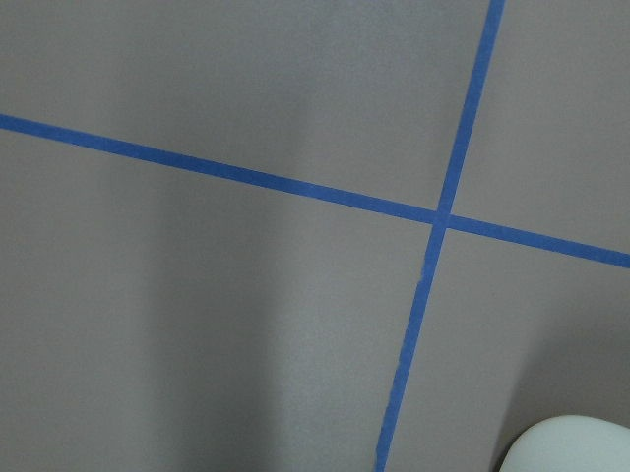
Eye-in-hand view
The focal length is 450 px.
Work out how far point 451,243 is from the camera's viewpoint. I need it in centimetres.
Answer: about 32.5 cm
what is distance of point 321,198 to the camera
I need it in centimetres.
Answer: about 32.3 cm
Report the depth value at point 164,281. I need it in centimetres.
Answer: about 33.1 cm
